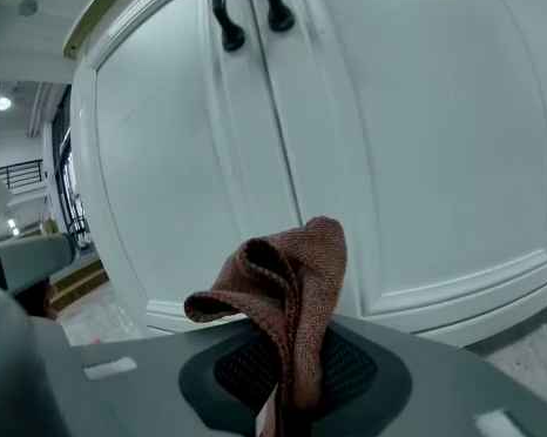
**Not the pixel distance, the real one: how far is point 453,209 from point 303,236?
A: 5.3 cm B: 2.5 cm C: 1.2 cm D: 11.1 cm**
D

**Please report the distance between the lens and point 351,100.
A: 4.3 cm B: 9.2 cm**
B

**What depth would a depth sensor at the camera report for point 321,167?
A: 6.1 cm B: 3.5 cm C: 10.8 cm D: 19.2 cm**
C

